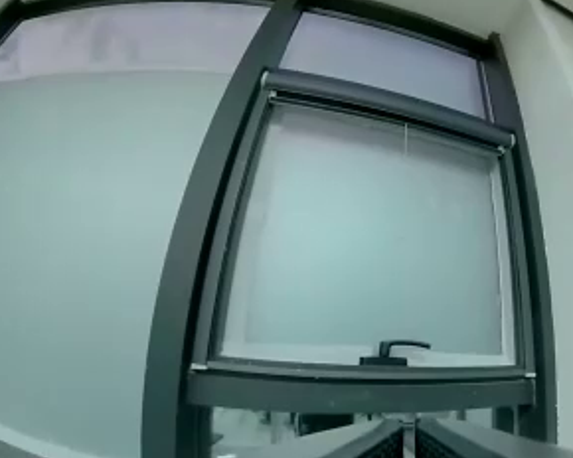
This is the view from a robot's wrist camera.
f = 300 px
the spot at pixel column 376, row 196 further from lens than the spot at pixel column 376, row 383 yes
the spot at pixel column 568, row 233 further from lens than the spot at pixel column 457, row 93 no
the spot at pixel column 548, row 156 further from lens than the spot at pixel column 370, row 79 no
